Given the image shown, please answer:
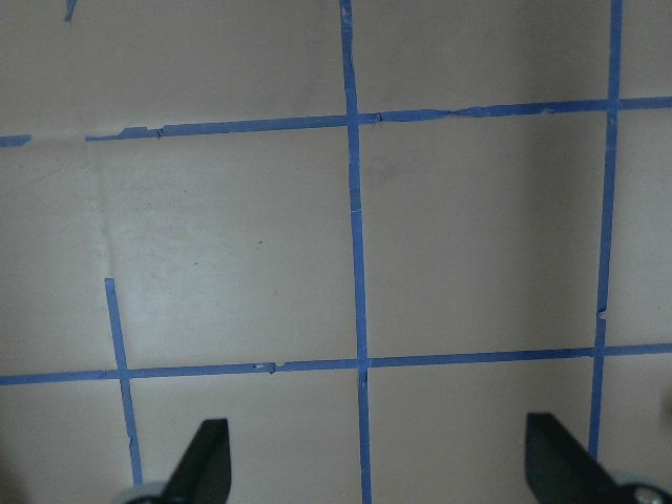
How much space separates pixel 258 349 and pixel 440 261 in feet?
0.666

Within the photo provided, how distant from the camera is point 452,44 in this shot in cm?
43.8

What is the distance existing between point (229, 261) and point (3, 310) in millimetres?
237

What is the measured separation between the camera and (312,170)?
1.515 ft

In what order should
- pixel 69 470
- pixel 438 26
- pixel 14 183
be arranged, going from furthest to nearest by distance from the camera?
pixel 69 470
pixel 14 183
pixel 438 26

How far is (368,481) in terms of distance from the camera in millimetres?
529

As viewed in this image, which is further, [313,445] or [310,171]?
[313,445]

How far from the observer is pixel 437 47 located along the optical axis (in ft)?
1.439

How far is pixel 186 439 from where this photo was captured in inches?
20.46

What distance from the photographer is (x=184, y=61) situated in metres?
0.443

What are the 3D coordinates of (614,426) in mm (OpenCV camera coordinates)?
(291, 184, 512)

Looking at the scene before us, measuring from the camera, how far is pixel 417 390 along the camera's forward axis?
50.6 cm

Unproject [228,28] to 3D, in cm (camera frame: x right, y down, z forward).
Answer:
(-9.8, -20.0, 43.7)

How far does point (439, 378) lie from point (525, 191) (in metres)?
0.205

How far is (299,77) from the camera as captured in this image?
17.52 inches

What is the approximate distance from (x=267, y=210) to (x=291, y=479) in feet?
0.960

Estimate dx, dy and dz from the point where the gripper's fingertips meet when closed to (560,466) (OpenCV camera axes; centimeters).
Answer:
(4.4, -0.4, -3.8)

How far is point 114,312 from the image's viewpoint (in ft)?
1.612

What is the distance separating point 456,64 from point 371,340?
275mm

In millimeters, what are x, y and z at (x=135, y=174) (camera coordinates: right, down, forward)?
(-192, -73, 464)

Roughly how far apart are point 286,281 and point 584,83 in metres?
0.333

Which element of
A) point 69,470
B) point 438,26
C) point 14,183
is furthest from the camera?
point 69,470

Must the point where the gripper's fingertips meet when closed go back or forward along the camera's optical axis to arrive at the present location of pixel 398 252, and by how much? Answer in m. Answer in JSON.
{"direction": "forward", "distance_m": 0.317}

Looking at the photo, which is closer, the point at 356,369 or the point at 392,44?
the point at 392,44

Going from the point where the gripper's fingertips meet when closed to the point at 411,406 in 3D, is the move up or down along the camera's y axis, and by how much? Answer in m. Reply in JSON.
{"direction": "down", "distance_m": 0.104}

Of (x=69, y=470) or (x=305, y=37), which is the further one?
(x=69, y=470)

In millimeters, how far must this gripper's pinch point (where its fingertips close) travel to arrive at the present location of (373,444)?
389
